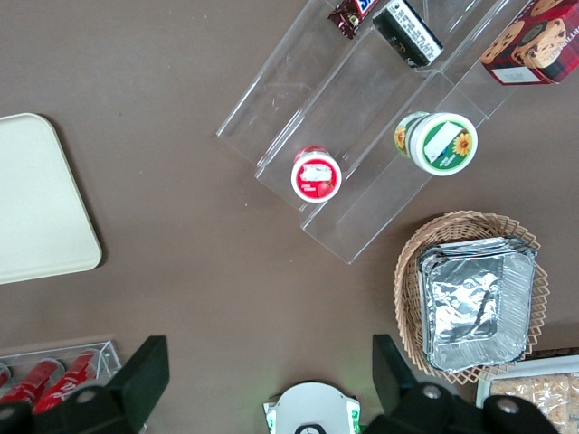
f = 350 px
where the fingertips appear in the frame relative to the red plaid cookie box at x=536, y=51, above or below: below
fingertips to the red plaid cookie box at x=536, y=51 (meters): 0.309
